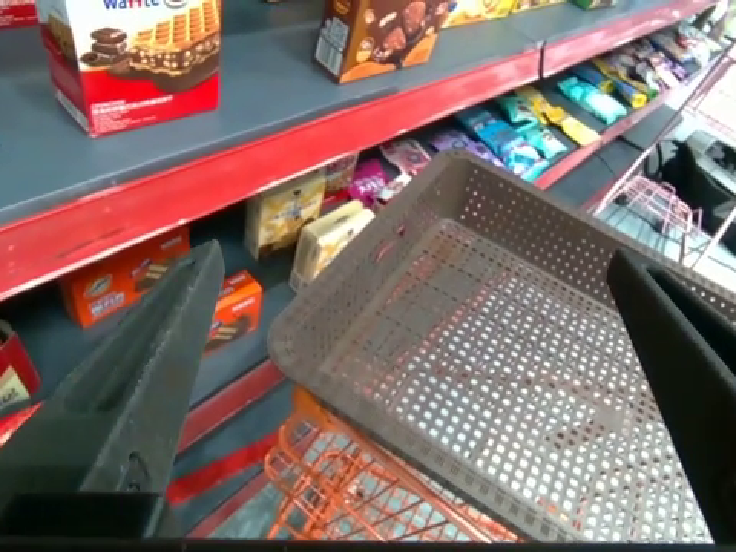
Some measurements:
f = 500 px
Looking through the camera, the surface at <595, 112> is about 56.3 inches away.
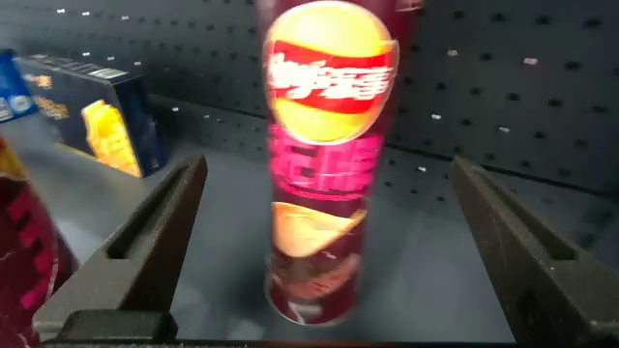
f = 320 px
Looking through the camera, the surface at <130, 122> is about 12.0 inches away.
